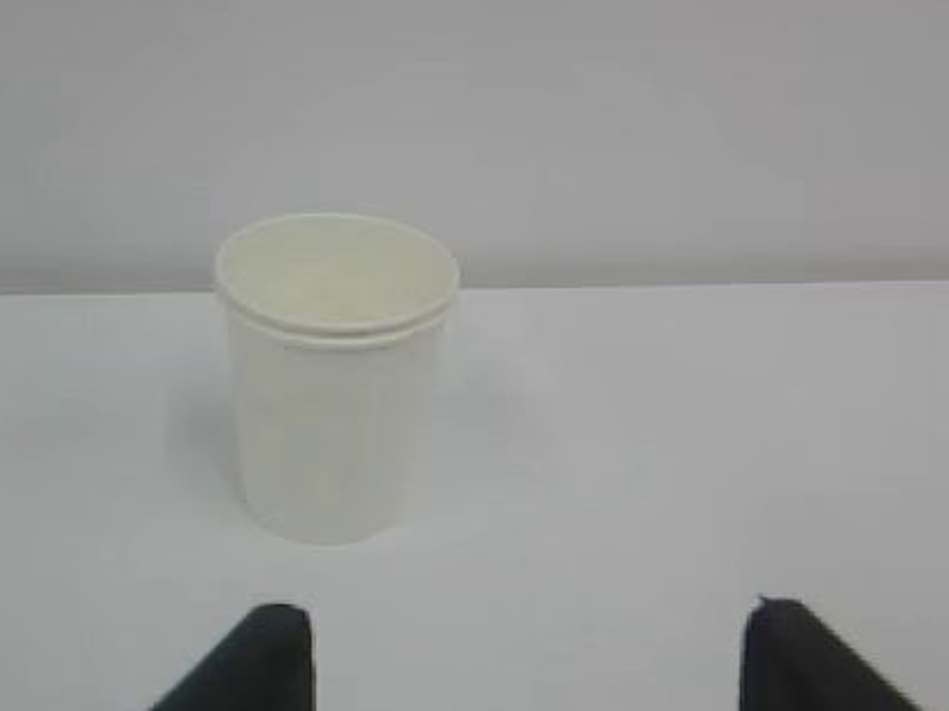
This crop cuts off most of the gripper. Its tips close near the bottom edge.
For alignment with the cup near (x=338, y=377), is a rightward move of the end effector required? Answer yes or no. no
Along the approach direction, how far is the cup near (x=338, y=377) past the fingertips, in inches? 7.7
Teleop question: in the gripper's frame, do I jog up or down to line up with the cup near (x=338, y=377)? down
